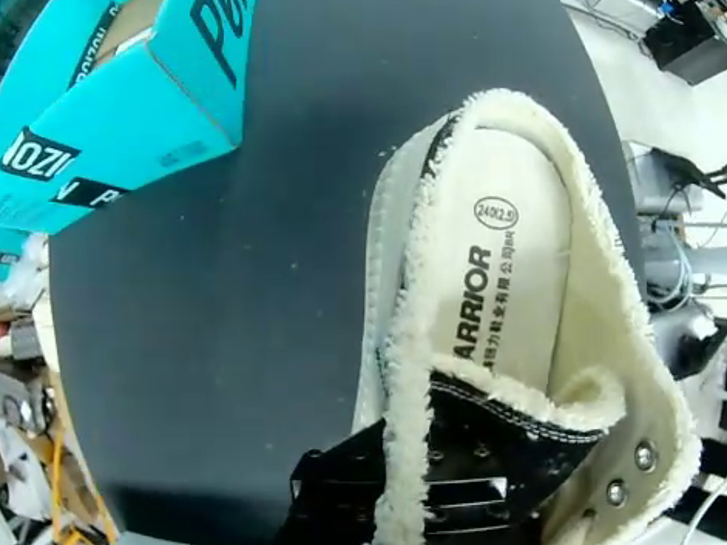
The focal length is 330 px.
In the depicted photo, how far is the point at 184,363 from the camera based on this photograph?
0.827 feet

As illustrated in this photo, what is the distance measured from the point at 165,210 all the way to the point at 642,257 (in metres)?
0.493

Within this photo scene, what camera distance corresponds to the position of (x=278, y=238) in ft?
0.850

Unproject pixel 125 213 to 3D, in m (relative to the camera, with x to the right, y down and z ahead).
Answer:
(-0.236, -0.064, 0.257)

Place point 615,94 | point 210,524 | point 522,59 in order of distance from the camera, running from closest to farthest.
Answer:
point 210,524, point 522,59, point 615,94

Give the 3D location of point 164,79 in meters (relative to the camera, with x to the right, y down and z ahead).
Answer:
(-0.118, -0.115, 0.140)

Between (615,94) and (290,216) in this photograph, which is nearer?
(290,216)

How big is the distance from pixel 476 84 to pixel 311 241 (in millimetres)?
220

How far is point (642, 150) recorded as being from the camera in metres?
0.706

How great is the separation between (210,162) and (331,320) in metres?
0.179

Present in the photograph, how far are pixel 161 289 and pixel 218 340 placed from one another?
7.4 centimetres

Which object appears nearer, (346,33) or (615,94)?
(346,33)

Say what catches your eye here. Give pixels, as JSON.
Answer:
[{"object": "insole", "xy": [496, 269]}, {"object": "tongue", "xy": [511, 414]}]

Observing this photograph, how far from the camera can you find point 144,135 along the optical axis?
0.608ft

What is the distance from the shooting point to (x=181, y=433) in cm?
24.8

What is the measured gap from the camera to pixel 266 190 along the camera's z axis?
0.261 metres

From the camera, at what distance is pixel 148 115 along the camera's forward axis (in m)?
0.166

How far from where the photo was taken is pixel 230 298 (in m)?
0.256
